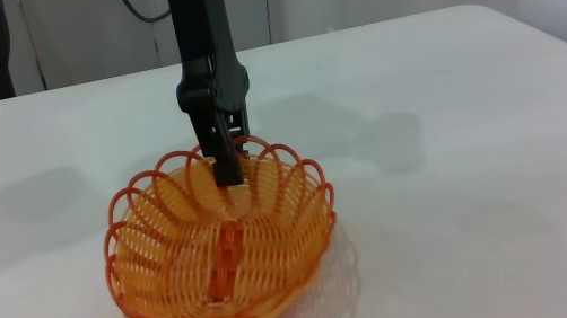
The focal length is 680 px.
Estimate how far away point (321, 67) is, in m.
0.743
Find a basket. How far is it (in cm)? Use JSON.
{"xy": [181, 281], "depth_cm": 42.3}
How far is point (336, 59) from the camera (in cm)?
75.9
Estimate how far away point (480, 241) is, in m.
0.462
